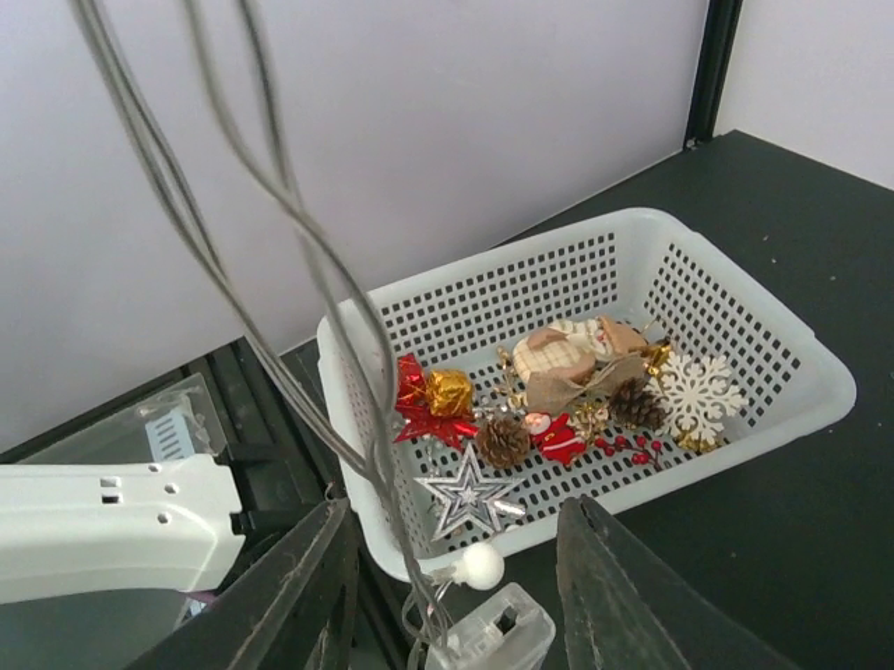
### Guess how far the silver star is from the lens.
The range from the camera to the silver star is 449 millimeters.

### In this image, is the pinecone at column 500, row 440 narrower than 20 millimeters? True or false?
false

### Pick the farther one: the pinecone at column 500, row 440 or the white perforated plastic basket.
For the pinecone at column 500, row 440 versus the white perforated plastic basket, the deeper object is the white perforated plastic basket.

